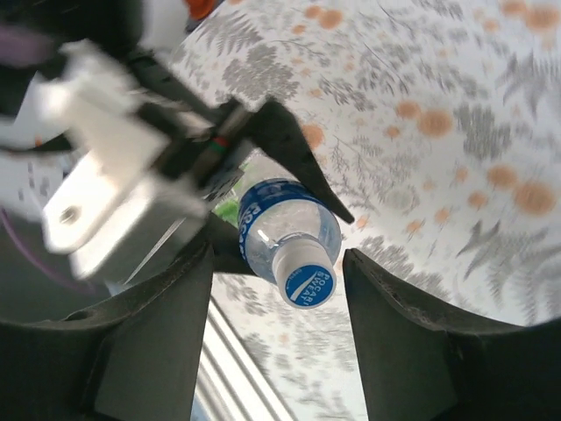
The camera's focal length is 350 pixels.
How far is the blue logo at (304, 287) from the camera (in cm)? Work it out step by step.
Physical span ≈ 2.3 cm
Endpoints: (288, 296), (331, 274)
Span in pixels = √((331 − 288)² + (296 − 274)²) = 48 px
Depth = focal length × physical span / span in pixels = 350 × 2.3 / 48 = 16.8 cm
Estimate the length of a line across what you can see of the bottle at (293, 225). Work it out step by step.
Physical span ≈ 5.8 cm
Endpoints: (252, 269), (317, 200)
Span in pixels = √((317 − 252)² + (269 − 200)²) = 95 px
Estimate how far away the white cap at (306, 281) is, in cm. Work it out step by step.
Physical span ≈ 3.6 cm
Endpoints: (292, 239), (315, 307)
Span in pixels = √((315 − 292)² + (307 − 239)²) = 72 px
Depth = focal length × physical span / span in pixels = 350 × 3.6 / 72 = 17.5 cm
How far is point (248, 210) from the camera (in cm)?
21.2
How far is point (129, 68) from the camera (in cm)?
17.7
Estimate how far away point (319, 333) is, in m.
0.419
